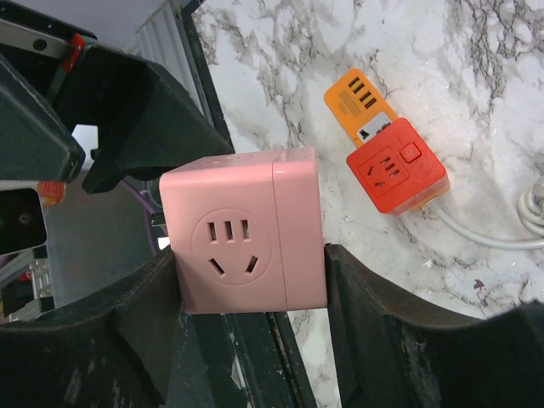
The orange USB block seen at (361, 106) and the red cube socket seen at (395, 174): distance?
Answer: 11.3 cm
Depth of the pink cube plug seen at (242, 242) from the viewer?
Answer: 12.1 cm
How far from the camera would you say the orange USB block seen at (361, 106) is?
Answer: 34.7 cm
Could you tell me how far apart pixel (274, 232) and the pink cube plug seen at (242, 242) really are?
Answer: 1.3 cm
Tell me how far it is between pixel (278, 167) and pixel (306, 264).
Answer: 3.7 cm
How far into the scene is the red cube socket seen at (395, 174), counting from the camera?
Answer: 26.6 cm
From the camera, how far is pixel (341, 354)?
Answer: 10.5 cm
